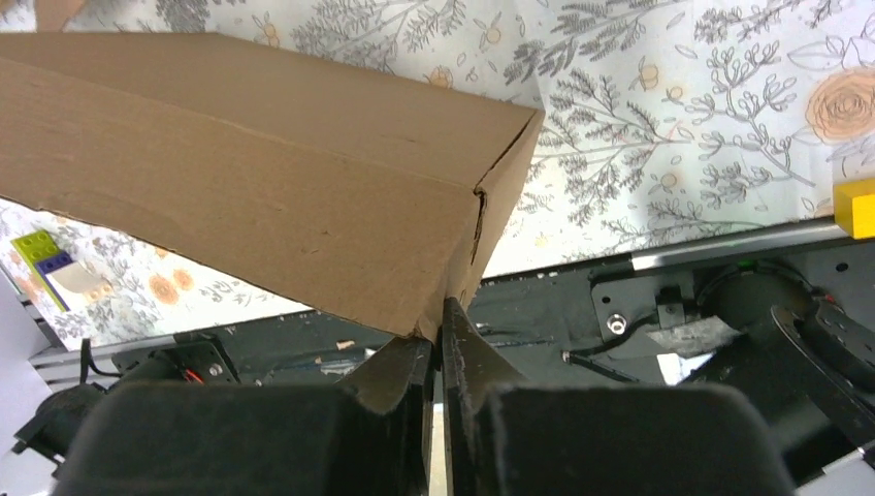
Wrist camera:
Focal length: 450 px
Should the TCP slide left or right to align with the yellow cube? Right
How far is it from the fingertips to the box @ (320, 175) (meters)? 0.059 m
What forward advance puts the fingertips level with the yellow cube (meters)? 0.104 m
